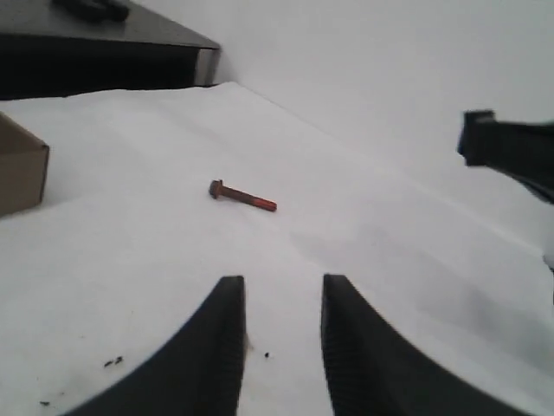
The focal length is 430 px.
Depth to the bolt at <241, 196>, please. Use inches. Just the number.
17.0

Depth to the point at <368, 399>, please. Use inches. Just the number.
2.7

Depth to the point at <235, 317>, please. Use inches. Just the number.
3.8

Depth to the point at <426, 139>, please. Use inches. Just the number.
27.4

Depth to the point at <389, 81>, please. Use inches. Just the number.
27.5

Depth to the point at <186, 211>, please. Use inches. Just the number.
15.4

